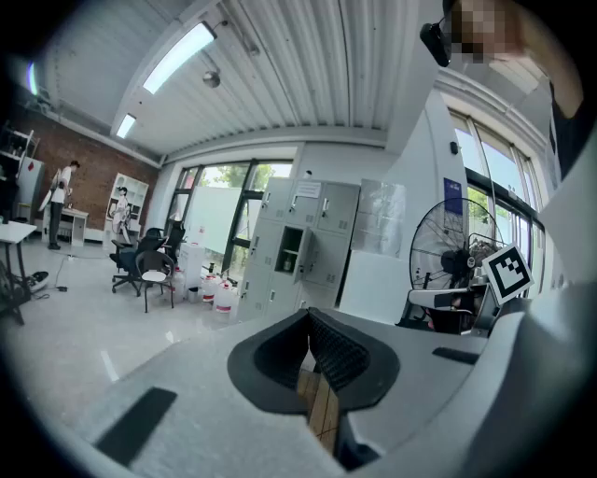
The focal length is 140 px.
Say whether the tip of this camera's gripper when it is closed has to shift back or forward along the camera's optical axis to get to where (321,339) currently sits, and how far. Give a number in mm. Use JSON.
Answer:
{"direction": "back", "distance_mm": 22}

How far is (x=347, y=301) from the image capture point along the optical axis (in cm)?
100.5

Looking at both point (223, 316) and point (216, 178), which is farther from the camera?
point (216, 178)

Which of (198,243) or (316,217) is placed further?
(198,243)

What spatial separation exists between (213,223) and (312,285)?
235.6 cm

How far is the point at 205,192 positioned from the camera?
264.6 centimetres

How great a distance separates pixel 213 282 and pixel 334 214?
180.7 centimetres

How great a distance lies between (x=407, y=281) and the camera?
895mm

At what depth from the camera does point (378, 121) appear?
1.307 metres

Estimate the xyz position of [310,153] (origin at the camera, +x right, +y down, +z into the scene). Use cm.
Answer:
(10.3, -116.6, 174.7)

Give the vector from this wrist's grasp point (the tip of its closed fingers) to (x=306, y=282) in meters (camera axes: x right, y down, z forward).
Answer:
(0.024, 0.306, 1.028)

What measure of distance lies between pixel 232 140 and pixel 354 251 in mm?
2632

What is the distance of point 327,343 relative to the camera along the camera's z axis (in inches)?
3.21

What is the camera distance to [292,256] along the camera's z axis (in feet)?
4.398

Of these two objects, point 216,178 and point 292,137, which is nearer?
point 292,137

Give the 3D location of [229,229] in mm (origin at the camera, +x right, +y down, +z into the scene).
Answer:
(-1304, -176, 2331)

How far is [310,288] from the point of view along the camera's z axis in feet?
3.686

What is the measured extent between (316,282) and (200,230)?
1.932 metres

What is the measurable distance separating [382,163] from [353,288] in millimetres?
1517

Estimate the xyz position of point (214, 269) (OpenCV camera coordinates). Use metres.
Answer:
(-1.572, 0.539, 2.241)

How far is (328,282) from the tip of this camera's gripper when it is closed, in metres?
1.043

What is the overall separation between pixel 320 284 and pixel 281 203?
802mm

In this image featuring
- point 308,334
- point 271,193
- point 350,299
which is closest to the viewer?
point 308,334

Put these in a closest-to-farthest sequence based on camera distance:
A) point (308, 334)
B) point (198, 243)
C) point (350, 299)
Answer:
point (308, 334), point (350, 299), point (198, 243)

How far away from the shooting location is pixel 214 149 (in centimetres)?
226.4

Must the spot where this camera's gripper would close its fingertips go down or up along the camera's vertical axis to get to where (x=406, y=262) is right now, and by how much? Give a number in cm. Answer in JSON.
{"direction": "down", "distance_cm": 12.5}

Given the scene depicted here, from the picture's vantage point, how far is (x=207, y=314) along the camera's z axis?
1568mm
